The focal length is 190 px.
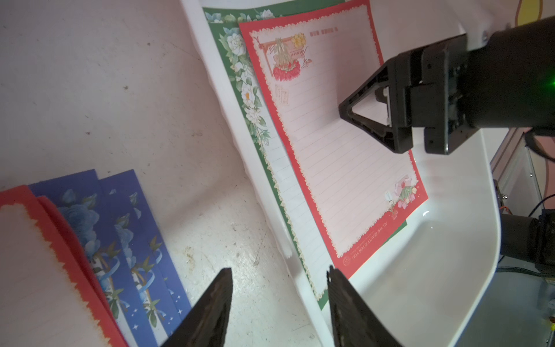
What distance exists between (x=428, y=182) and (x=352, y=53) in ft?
0.593

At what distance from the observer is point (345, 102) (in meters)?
0.199

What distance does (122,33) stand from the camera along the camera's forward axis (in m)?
0.133

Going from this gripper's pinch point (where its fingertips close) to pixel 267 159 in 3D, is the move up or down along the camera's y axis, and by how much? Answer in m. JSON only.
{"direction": "up", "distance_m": 0.060}

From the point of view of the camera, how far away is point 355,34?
22.0 centimetres

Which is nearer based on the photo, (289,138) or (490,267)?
(289,138)

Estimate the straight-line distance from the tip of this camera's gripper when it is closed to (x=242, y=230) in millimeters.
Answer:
78

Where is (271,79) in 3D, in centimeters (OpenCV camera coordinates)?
(-0.6, -7.8, 17.7)

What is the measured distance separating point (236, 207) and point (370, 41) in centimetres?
23.4

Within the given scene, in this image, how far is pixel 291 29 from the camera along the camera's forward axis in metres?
0.186

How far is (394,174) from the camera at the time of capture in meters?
0.245

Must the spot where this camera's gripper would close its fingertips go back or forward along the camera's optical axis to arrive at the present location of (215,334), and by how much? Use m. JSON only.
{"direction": "back", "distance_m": 0.019}

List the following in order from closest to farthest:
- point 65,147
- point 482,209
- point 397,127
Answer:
point 65,147, point 397,127, point 482,209

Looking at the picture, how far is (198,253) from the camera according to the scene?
0.152m

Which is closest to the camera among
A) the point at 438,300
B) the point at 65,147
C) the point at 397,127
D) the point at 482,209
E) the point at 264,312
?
the point at 65,147

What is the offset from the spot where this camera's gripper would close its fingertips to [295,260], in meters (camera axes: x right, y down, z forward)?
(0.009, -0.004, 0.011)

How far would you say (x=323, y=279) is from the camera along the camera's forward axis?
199mm

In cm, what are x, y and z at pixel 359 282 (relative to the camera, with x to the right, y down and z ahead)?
(9.2, 11.9, 22.0)

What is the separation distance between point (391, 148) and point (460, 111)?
0.159 ft

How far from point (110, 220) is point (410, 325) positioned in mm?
271

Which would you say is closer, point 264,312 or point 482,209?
point 264,312

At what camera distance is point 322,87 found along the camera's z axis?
0.659ft

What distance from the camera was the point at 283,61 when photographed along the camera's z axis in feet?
0.598

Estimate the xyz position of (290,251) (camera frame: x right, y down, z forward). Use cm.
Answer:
(0.7, 4.1, 10.5)

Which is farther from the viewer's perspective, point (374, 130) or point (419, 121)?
point (374, 130)

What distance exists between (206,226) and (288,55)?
162 mm

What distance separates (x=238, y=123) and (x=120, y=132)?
95 millimetres
